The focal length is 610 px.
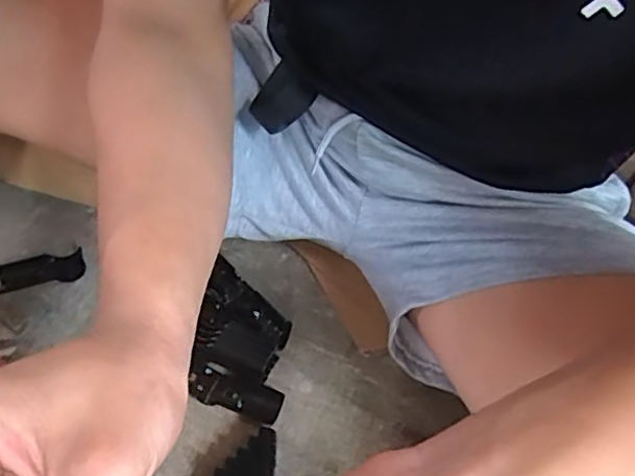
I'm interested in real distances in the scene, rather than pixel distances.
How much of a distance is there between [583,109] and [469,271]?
167 mm

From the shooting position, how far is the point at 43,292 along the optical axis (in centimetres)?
61.3

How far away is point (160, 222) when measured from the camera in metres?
0.295

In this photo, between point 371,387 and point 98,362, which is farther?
point 371,387

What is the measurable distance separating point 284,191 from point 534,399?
1.057 ft

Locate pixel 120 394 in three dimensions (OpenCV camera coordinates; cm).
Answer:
(-7.0, 5.5, 21.7)

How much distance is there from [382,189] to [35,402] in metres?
0.344

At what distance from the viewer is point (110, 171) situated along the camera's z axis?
32.9cm

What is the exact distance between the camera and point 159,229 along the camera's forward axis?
291 millimetres

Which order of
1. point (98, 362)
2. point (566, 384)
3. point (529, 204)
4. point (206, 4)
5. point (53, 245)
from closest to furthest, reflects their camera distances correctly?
1. point (98, 362)
2. point (566, 384)
3. point (206, 4)
4. point (529, 204)
5. point (53, 245)

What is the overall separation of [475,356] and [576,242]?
4.08 inches

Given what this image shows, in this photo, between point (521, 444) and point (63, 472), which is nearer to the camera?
point (63, 472)

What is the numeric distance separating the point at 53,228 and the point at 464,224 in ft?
1.477

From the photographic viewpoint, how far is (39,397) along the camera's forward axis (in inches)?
8.02

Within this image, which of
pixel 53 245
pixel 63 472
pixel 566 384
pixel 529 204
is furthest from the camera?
pixel 53 245

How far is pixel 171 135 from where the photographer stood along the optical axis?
328mm

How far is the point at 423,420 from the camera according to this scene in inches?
21.42

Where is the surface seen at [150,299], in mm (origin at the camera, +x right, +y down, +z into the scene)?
(-70, 26, 259)

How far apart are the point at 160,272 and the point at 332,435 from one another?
1.039 ft

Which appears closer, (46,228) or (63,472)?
(63,472)

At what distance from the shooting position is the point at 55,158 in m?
0.649

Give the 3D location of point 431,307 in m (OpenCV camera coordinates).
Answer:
(0.088, 0.054, 0.476)

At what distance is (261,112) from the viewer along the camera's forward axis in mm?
492
